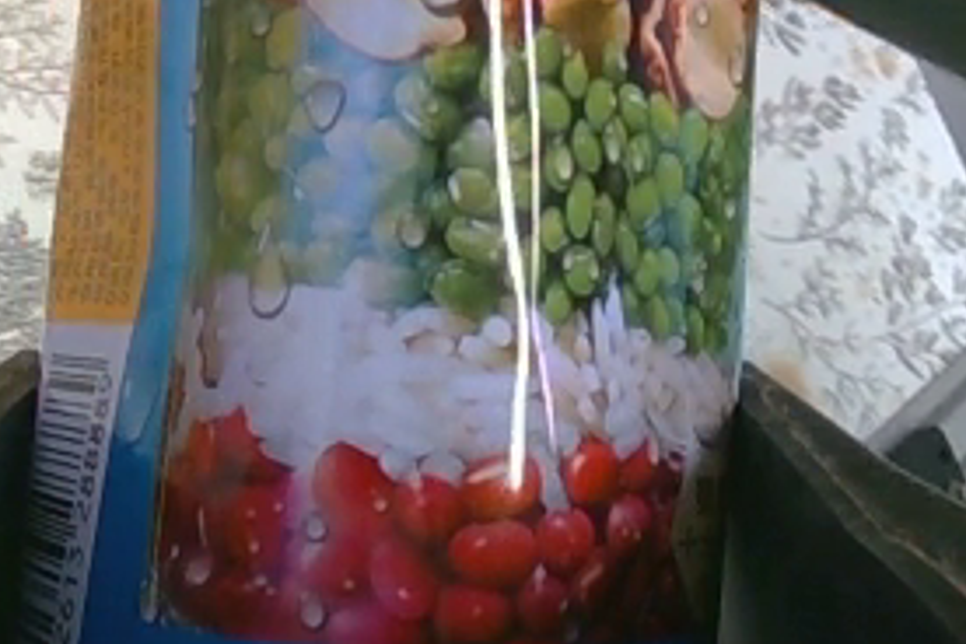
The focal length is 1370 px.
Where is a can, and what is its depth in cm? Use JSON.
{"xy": [397, 334], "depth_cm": 10.2}
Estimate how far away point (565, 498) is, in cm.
10.4
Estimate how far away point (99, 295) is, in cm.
11.2
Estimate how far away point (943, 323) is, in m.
0.704
